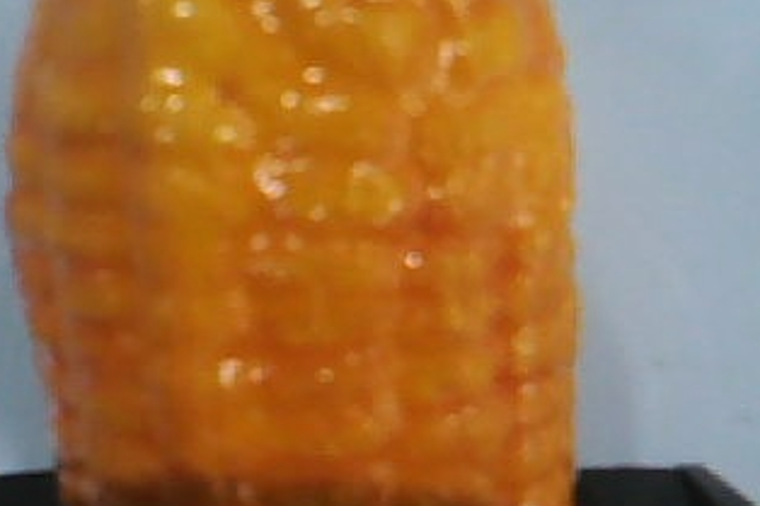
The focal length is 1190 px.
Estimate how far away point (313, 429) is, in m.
0.083
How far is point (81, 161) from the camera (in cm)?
8.2
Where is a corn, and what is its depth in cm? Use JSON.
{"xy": [291, 146], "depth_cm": 8.0}
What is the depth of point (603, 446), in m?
0.131
